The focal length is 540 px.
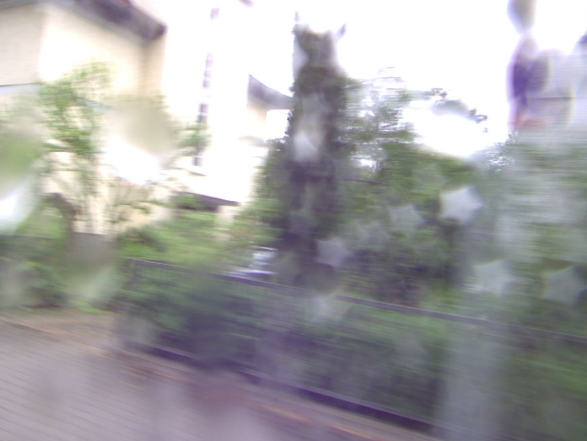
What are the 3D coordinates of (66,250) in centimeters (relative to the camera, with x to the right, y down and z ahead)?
(-371, 48, 863)

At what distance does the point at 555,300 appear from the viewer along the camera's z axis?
6528 mm

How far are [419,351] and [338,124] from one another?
98.3 inches

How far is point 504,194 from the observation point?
363cm

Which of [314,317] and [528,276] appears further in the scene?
[528,276]

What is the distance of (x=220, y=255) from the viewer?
5.64 metres

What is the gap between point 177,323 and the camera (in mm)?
5083

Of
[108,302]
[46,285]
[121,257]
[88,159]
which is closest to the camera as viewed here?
[46,285]

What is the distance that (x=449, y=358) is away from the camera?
4057 millimetres

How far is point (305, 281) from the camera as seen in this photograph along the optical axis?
5.79 m

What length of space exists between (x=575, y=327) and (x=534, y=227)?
54.6 inches

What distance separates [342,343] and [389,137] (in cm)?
519

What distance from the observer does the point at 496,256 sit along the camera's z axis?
3.60m

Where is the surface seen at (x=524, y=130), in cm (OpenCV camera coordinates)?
(147, -55, 360)

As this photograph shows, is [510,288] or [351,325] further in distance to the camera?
[510,288]

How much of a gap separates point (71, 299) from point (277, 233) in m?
4.71

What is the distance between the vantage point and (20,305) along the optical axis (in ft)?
24.2

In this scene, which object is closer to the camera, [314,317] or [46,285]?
[314,317]

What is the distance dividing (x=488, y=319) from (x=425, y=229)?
929cm

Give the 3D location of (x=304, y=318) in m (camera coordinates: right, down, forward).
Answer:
(0.09, 0.82, 4.75)

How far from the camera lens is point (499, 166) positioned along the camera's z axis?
3.68 metres

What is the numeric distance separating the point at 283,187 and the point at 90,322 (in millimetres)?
4176

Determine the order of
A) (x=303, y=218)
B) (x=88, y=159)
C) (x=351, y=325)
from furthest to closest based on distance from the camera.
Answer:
(x=88, y=159), (x=303, y=218), (x=351, y=325)
